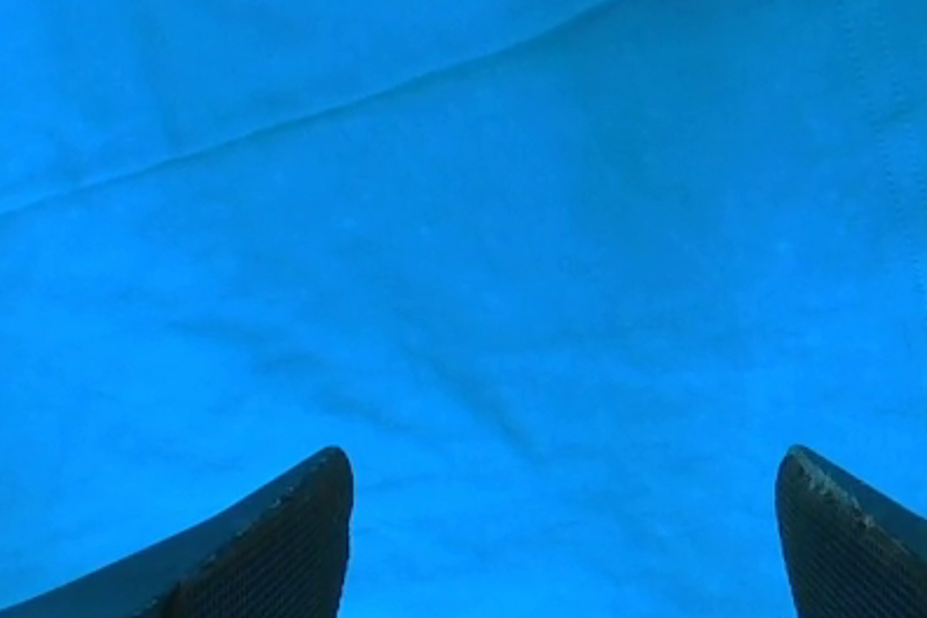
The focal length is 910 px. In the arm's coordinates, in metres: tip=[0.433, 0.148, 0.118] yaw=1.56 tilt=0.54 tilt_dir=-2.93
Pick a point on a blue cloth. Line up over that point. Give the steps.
Blue cloth: at (492, 143)
Where the gripper would land: (618, 307)
Gap right in the image ≈ -0.031 m
Gap up in the image ≈ 0.042 m
Image right, in the arm's axes = (cos(yaw), sin(yaw)) = (cos(1.56), sin(1.56)) = (0.011, 1.000)
Image up, in the arm's axes = (-sin(yaw), cos(yaw)) = (-1.000, 0.011)
Move = gap right × image right + gap up × image up = -0.031 × (0.011, 1.000) + 0.042 × (-1.000, 0.011) = (-0.042, -0.031) m
Goal = tip + move = (0.433, 0.148) + (-0.042, -0.031) = (0.391, 0.117) m
Length of the move = √((-0.042)² + (-0.031)²) = 0.052 m
Lined up already (within 0.02 m)? 0.052 ≥ 0.02, so no
